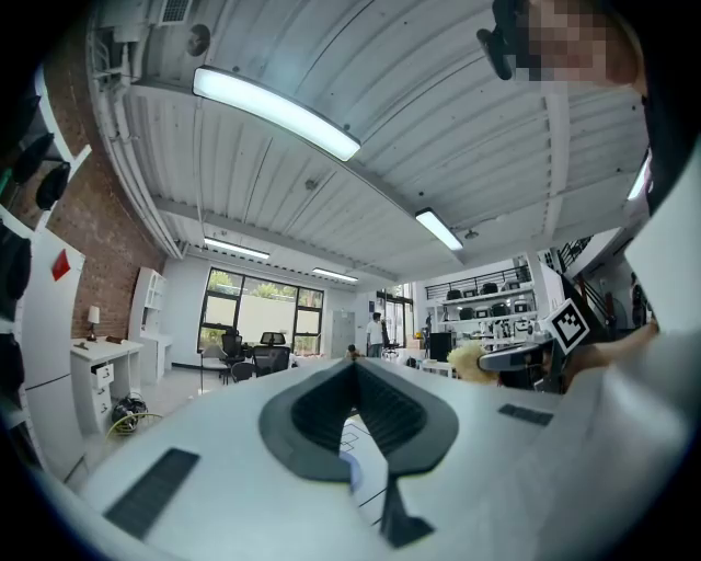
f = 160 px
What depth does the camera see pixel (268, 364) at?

192 cm.

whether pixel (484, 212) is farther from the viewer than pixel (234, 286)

No.

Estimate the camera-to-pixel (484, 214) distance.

205 cm.

